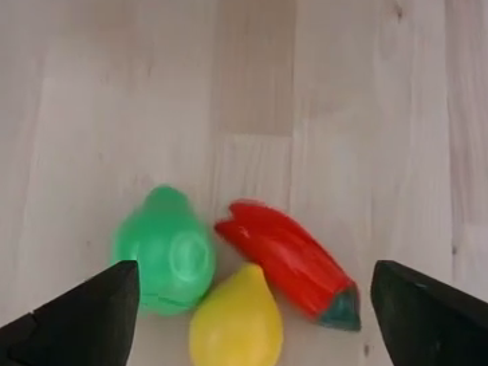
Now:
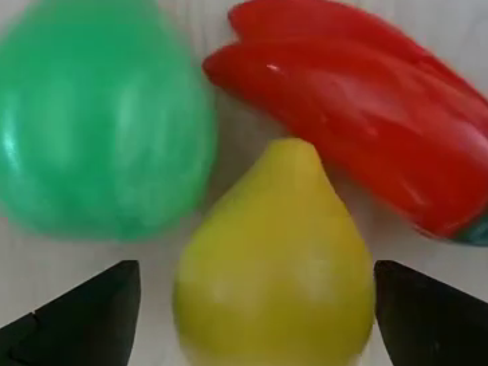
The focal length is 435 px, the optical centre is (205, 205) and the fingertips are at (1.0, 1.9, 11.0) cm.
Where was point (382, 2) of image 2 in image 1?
[298, 210]
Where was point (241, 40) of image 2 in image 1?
[234, 217]
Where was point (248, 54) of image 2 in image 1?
[237, 224]
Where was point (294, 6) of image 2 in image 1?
[258, 207]
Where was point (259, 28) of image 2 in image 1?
[242, 214]
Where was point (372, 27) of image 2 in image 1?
[289, 222]
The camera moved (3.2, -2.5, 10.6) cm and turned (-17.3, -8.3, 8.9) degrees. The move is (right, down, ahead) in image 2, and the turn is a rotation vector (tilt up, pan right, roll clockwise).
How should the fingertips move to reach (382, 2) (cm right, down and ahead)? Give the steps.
Match in image 1: (298, 210)
Lens distortion: small
With the camera's turn undone = (298, 210) rotated by (17.3, 8.3, -8.9) degrees = (362, 51)
Disparity in y = 51 - 2 = 49 px
Pixels from centre = 51 - 205 = -154 px
Depth = (focal length · move down - pixels from centre · move ahead) / disparity = (435 · (-2.5) - (-154) · 10.6) / 49 = (-1087.5 - (-1632.4)) / 49 = 544.9 / 49 = 11.1 cm
Right of the camera = (x - centre x) · depth / focal length = (382 - 205) · 11.1 / 435 = 4.5 cm
Down from the camera = (y - centre y) · depth / focal length = (2 - 205) · 11.1 / 435 = -5.2 cm
From the fingertips = (right, down, depth) - fingertips = (4.5, -5.2, 11.1) - (1.0, 1.9, 11.0) = (3.5, -7.1, 0.1) cm
If I closed now, would that point be between the fingertips? no
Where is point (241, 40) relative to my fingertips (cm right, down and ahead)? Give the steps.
Match in image 1: (234, 217)
Lens distortion: small
With the camera's turn undone = (234, 217) rotated by (17.3, 8.3, -8.9) degrees = (292, 71)
Disparity in x = 292 - 241 = 51 px
Pixels from centre = 292 - 205 = 87 px
Depth = (focal length · move right - pixels from centre · move ahead) / disparity = (435 · 3.2 - 87 · 10.6) / 51 = (1392 - 922.2) / 51 = 469.8 / 51 = 9.2 cm
Right of the camera = (x - centre x) · depth / focal length = (241 - 205) · 9.2 / 435 = 0.8 cm
Down from the camera = (y - centre y) · depth / focal length = (40 - 205) · 9.2 / 435 = -3.5 cm
From the fingertips = (right, down, depth) - fingertips = (0.8, -3.5, 9.2) - (1.0, 1.9, 11.0) = (-0.2, -5.4, -1.8) cm
If I closed now, would that point be between the fingertips? no
